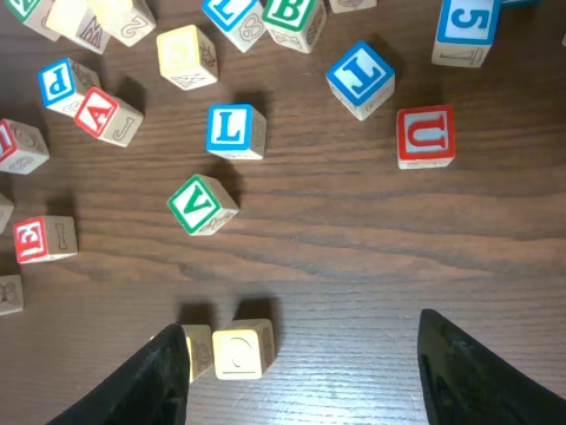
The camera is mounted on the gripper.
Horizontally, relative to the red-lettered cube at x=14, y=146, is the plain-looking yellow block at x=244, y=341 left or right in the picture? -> right
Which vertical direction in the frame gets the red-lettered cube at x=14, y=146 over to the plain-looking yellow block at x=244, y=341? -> down
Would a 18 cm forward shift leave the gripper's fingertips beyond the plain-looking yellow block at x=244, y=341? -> yes
